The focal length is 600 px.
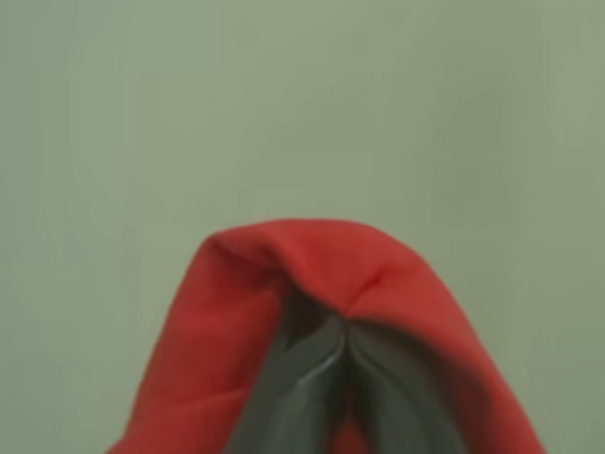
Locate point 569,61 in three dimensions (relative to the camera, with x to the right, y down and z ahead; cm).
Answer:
(39.0, -24.5, 82.4)

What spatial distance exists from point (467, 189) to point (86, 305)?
476 mm

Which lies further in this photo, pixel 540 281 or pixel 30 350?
pixel 540 281

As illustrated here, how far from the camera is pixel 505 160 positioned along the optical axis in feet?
2.507

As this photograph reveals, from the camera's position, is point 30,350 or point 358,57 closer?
point 30,350

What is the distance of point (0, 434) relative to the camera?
0.416m

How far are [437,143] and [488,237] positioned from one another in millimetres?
161

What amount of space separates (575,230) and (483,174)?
25.6cm

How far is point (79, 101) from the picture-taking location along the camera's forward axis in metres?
0.402

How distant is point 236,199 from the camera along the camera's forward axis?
1.594ft

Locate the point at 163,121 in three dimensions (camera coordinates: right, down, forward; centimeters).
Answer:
(-9.8, -7.6, 43.9)

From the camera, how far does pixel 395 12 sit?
2.027ft

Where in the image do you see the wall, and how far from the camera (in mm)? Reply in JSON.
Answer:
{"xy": [82, 5], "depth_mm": 396}

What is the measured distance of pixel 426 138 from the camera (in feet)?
2.197

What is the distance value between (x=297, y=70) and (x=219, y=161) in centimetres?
12.2

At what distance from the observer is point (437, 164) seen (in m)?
0.688

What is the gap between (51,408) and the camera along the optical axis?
0.429 m

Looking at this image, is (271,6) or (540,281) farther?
(540,281)
